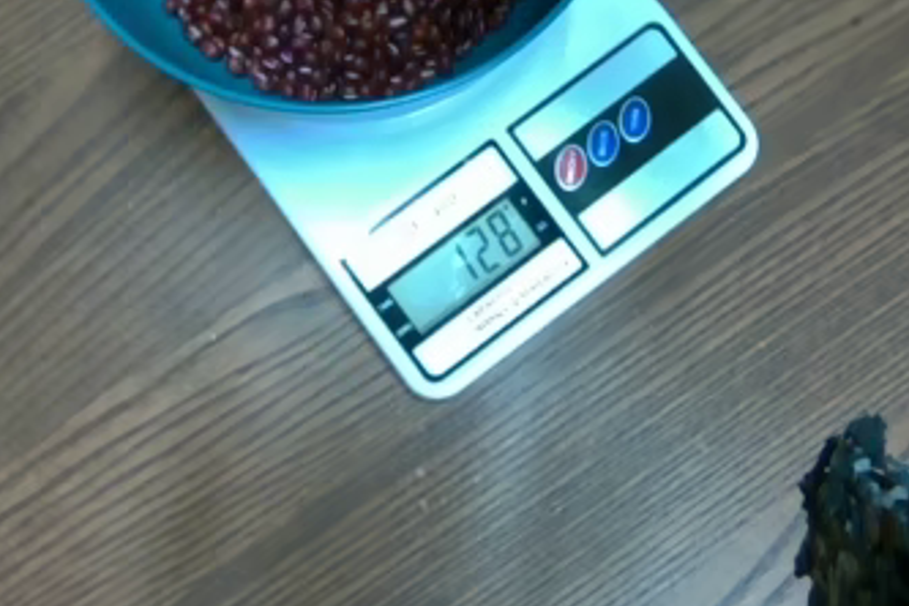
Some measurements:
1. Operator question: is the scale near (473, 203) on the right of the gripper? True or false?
True.
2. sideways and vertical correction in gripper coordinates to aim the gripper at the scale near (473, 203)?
0.028 m to the right / 0.067 m down.
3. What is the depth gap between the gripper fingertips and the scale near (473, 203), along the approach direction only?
Approx. 0.203 m.
